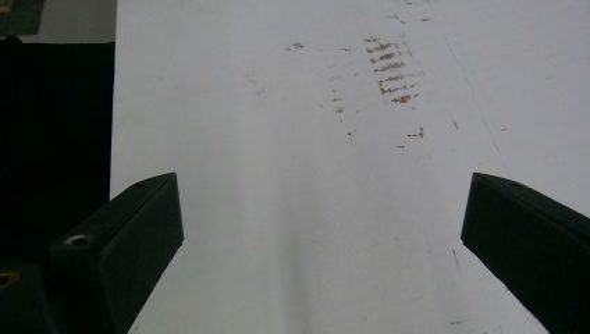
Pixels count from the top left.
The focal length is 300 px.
Given 20 inches, is the spot at (486, 89) nearer the camera than that? Format: JSON
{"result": true}
How far apart are the spot at (233, 273) and the spot at (155, 68) in real space, point to point, in inches? Format: JSON
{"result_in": 7.3}
Depth ordering question: the spot at (233, 273) in front of the spot at (432, 135) relative to the camera? Format: JSON
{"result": true}
What's the distance to the spot at (105, 106) from the camera position, in inches? Format: JSON
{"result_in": 14.7}
Say how much deeper the spot at (155, 68) sits than the spot at (270, 255). Give it in inches. Format: JSON
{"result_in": 2.1}
